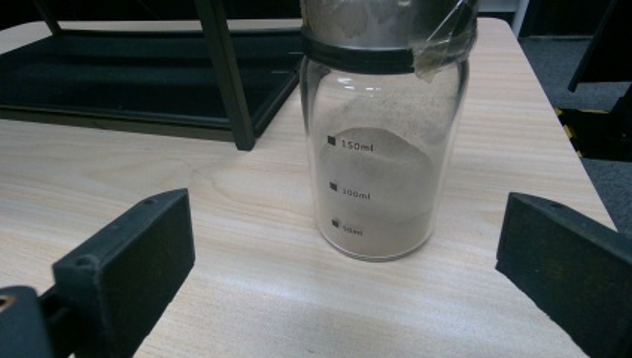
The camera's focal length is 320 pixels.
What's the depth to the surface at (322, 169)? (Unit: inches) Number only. 6.4
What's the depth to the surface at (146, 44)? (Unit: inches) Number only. 18.7
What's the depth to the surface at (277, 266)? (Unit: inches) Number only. 7.5
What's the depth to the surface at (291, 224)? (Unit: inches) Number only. 8.4
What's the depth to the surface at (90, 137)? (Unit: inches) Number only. 12.3
